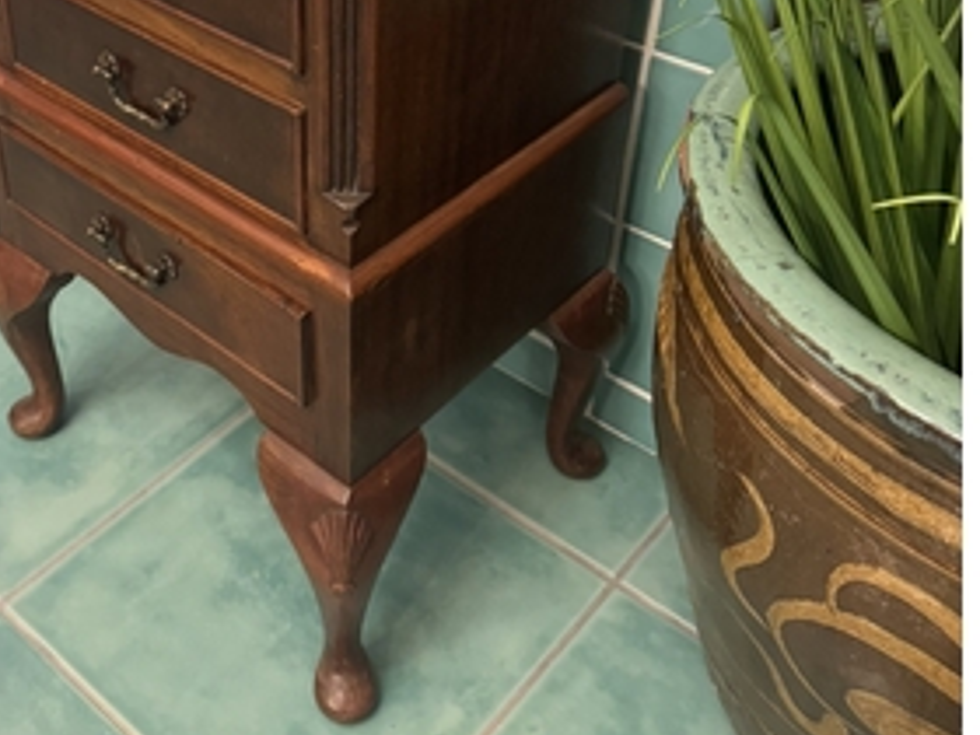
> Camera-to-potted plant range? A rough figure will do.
0.89 m, roughly.
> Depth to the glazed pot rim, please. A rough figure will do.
About 0.91 m.
